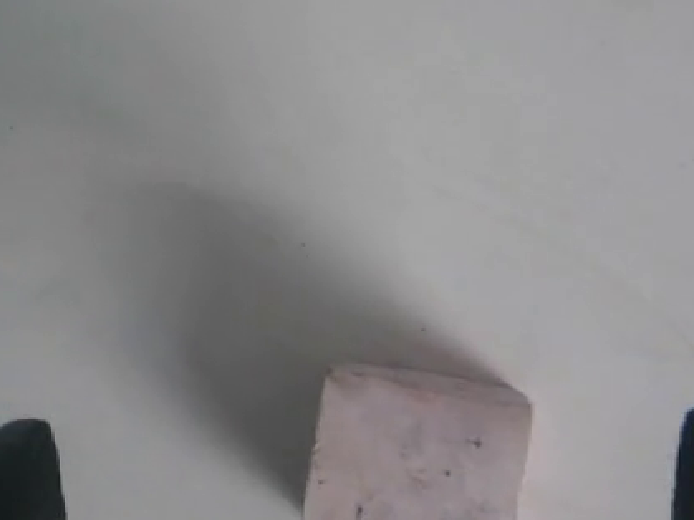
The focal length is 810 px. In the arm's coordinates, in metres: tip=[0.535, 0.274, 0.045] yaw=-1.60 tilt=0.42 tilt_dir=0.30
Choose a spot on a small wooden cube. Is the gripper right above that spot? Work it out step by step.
Small wooden cube: pixel (418, 464)
Going straight down, the gripper lands at: (389, 431)
Error right in the picture ≈ 0.005 m
Error up in the picture ≈ -0.006 m
Picture right, in the arm's axes = (cos(yaw), sin(yaw)) = (cos(-1.60), sin(-1.60)) = (-0.029, -1.000)
Picture up, in the arm's axes = (-sin(yaw), cos(yaw)) = (1.000, -0.029)
Move = error right × picture right + error up × picture up = 0.005 × (-0.029, -1.000) + (-0.006) × (1.000, -0.029) = (-0.006, -0.005) m
Target = tip + move = (0.535, 0.274) + (-0.006, -0.005) = (0.529, 0.269) m
Distance to move = √((-0.006)² + (-0.005)²) = 0.008 m
Lined up (within 0.02 m)? 0.008 < 0.02, so yes
